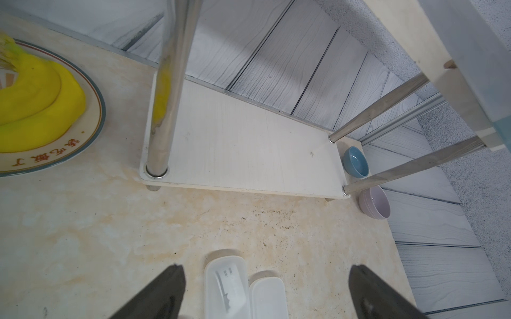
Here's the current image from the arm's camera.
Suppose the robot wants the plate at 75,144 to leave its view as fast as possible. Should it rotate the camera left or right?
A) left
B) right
B) right
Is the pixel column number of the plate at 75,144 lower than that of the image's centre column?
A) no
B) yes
B) yes
